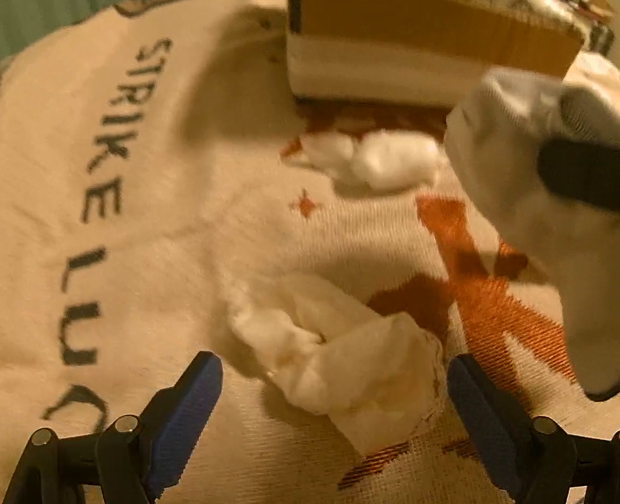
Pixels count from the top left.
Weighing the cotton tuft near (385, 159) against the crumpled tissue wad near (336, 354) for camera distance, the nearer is the crumpled tissue wad.
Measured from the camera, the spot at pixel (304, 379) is 12.0 cm away.
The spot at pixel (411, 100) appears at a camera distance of 20.6 cm.
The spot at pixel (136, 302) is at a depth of 16.3 cm.
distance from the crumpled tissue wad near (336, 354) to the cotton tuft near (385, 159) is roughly 11.4 cm
